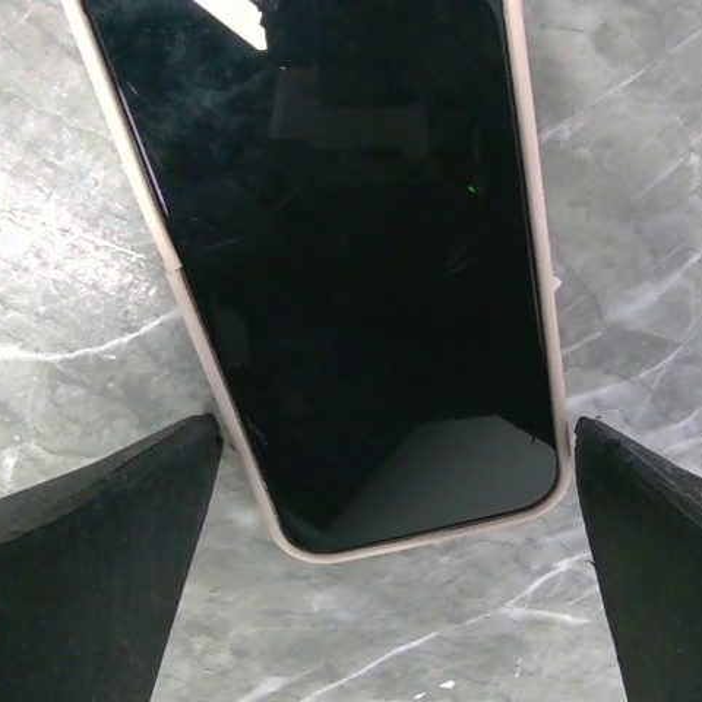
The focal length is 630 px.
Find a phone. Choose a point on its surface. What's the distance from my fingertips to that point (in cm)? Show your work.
Where the fingertips would meet: at (392, 429), depth ≈ 14.9 cm
Phone: at (322, 120), depth ≈ 11.9 cm
Ahead = object depth − fingertip depth = 11.9 − 14.9 = -3.0 cm
Right of the fingertips ≈ -1.2 cm
Down from the fingertips ≈ -6.2 cm
Total distance = √(ahead² + right² + down²) = √((-3.0)² + (-1.2)² + (-6.2)²) = 7.0 cm
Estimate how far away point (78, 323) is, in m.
0.137
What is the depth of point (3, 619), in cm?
7.4
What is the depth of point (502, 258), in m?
0.134
